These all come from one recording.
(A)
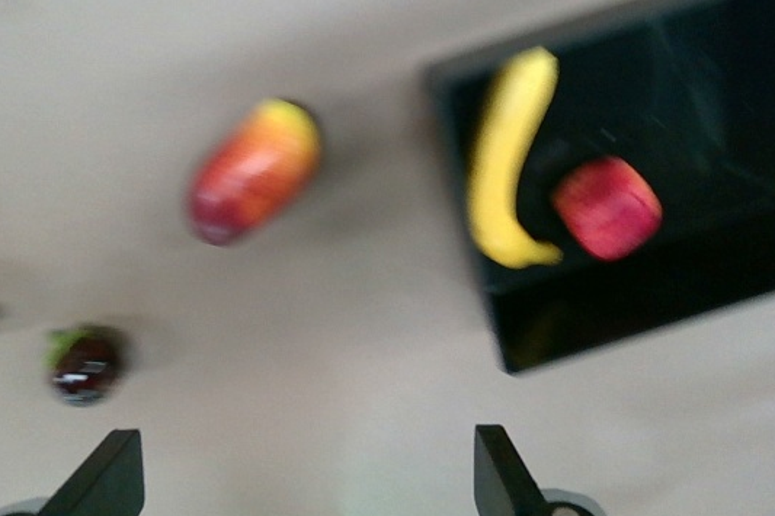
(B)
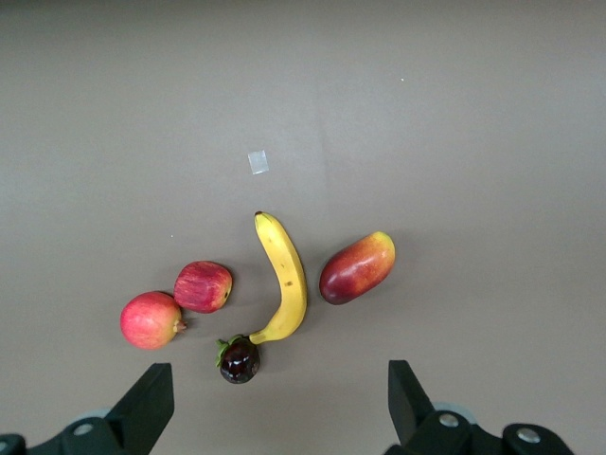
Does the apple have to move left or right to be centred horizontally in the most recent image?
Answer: right
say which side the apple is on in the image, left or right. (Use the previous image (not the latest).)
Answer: right
